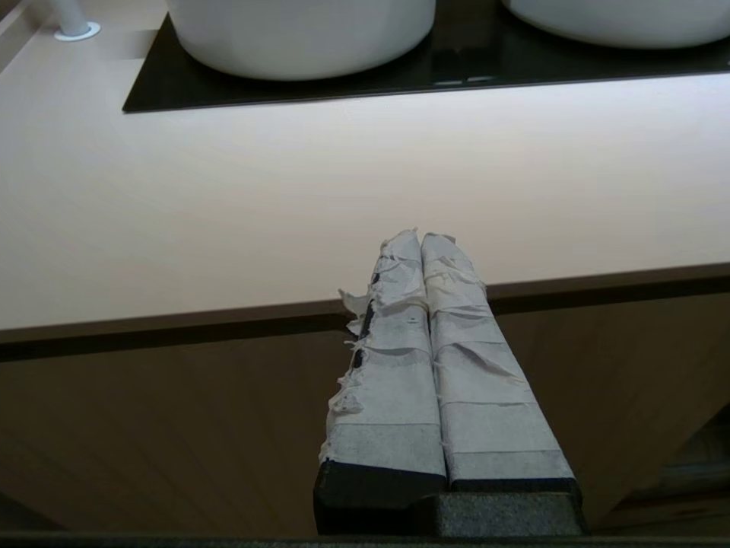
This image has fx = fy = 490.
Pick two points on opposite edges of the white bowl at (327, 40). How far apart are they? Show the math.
Physical span ~ 26.3 cm
Edge pixels: (179, 40), (421, 40)
Span in the image = 421 - 179 = 242 px
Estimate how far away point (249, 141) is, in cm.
45.2
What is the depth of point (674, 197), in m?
0.392
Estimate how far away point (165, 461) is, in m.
0.463
